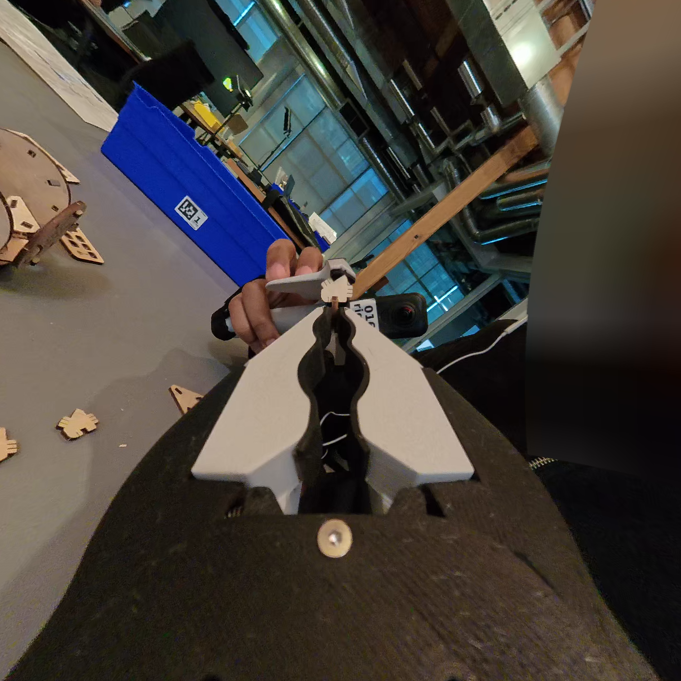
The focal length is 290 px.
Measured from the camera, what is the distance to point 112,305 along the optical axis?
0.229 meters

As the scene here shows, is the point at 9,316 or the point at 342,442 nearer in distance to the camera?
the point at 9,316

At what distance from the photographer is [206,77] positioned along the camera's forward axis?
181.9 cm

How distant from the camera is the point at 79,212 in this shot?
17.1 centimetres

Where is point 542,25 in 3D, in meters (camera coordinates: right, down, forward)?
(1.332, -2.084, 1.935)

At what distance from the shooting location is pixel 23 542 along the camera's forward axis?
0.359 feet

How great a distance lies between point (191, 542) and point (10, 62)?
0.637 m

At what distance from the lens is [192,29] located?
449.0cm

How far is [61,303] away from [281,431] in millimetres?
215

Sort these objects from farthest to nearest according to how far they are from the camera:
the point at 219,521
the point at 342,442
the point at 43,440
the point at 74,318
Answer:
the point at 342,442 → the point at 74,318 → the point at 43,440 → the point at 219,521

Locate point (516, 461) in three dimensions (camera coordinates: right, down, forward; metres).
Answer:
(0.041, 0.028, 0.067)

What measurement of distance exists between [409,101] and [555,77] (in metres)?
2.046

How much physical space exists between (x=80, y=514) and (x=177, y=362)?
13.3cm

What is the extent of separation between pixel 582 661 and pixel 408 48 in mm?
5357

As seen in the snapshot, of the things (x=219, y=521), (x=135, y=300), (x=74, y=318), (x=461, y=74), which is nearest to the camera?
(x=219, y=521)

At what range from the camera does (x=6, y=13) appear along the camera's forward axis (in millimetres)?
463

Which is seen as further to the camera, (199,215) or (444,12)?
(444,12)

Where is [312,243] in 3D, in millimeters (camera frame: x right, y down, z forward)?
(-158, -543, 1635)

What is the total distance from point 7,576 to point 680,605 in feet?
0.972

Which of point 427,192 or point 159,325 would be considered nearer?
point 159,325

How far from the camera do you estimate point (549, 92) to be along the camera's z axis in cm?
210.4

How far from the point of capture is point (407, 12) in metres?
3.130

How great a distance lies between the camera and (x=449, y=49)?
3.056m
